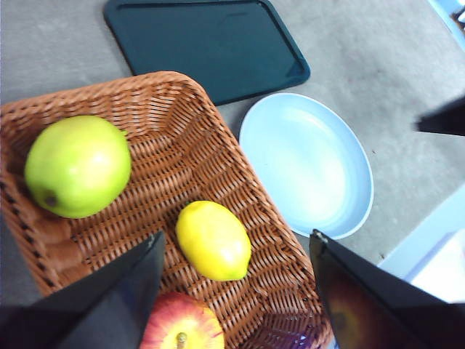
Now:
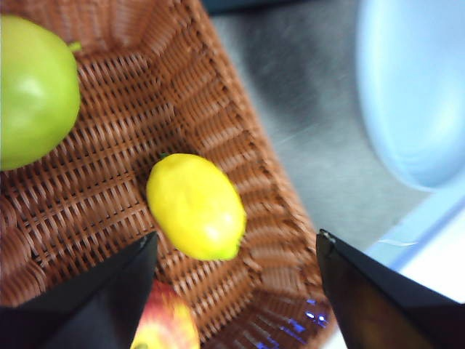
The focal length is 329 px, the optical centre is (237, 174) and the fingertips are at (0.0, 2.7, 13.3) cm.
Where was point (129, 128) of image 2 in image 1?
[160, 188]
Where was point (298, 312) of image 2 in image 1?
[299, 325]
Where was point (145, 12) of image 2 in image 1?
[170, 106]
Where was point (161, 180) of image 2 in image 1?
[188, 219]
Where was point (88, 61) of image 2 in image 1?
[130, 142]
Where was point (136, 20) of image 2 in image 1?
[164, 112]
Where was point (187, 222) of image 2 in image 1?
[208, 248]
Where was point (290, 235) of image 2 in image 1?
[289, 260]
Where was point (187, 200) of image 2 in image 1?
[207, 232]
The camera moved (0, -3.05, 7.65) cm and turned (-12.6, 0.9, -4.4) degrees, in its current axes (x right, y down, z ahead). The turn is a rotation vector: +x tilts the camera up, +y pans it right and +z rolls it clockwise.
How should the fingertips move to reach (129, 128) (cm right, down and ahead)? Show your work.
Match in image 1: (160, 188)
Lens distortion: small
With the camera's turn undone = (160, 188) rotated by (12.6, -0.9, 4.4) degrees = (155, 109)
Shift in x = 155 - 129 = 26 px
Pixels from centre = 155 - 237 = -82 px
Depth = (focal length * move right - pixels from centre * move ahead) / shift = (329 * 0 - (-82) * 7.65) / 26 = (0 - (-627.3)) / 26 = 627.3 / 26 = 24.1 cm
Right of the camera = (x - centre x) * depth / focal length = (129 - 237) * 24.1 / 329 = -7.9 cm
Down from the camera = (y - centre y) * depth / focal length = (128 - 174) * 24.1 / 329 = -3.4 cm
From the fingertips = (right, down, depth) - fingertips = (-7.9, -3.4, 24.1) - (0.0, 2.7, 13.3) = (-7.9, -6.1, 10.8) cm
Between the fingers? no
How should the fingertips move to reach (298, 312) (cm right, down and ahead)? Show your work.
Match in image 1: (299, 325)
Lens distortion: small
With the camera's turn undone = (299, 325) rotated by (12.6, -0.9, 4.4) degrees = (281, 248)
Shift in y = 248 - 312 = -64 px
Pixels from centre = 248 - 174 = 74 px
Depth = (focal length * move down - pixels from centre * move ahead) / shift = (329 * (-3.05) - 74 * 7.65) / (-64) = (-1003.45 - 566.1) / (-64) = -1569.55 / (-64) = 24.5 cm
Right of the camera = (x - centre x) * depth / focal length = (298 - 237) * 24.5 / 329 = 4.5 cm
Down from the camera = (y - centre y) * depth / focal length = (312 - 174) * 24.5 / 329 = 10.3 cm
From the fingertips = (right, down, depth) - fingertips = (4.5, 10.3, 24.5) - (0.0, 2.7, 13.3) = (4.5, 7.6, 11.2) cm
Between the fingers? no
